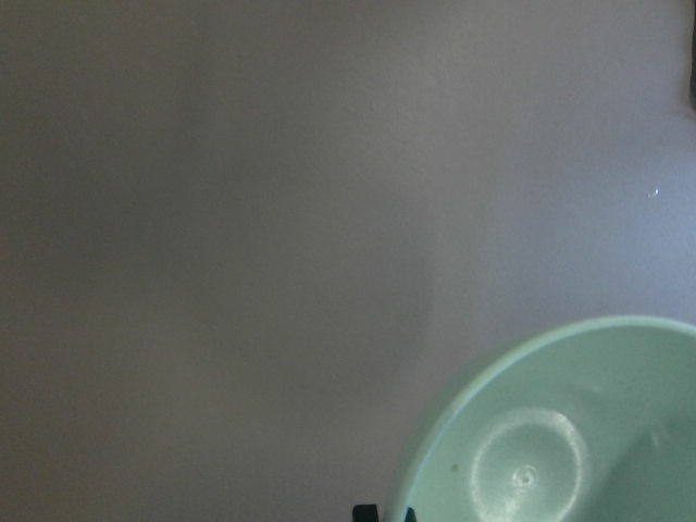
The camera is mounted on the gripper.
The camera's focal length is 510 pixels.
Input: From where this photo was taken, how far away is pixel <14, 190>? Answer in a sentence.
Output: The camera sees pixel <14, 190> at a depth of 22.7 cm.
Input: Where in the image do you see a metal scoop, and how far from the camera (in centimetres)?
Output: I don't see a metal scoop.
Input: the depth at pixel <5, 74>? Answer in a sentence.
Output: The camera is separated from pixel <5, 74> by 22.9 cm.
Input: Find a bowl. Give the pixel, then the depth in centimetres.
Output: <566, 436>, 20.4 cm
